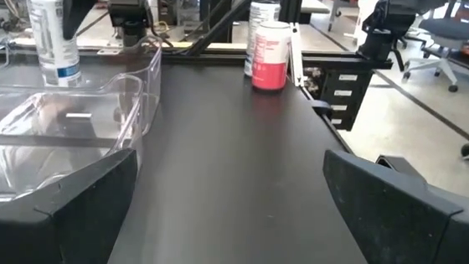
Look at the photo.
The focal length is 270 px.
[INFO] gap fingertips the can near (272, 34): 42.5 cm.
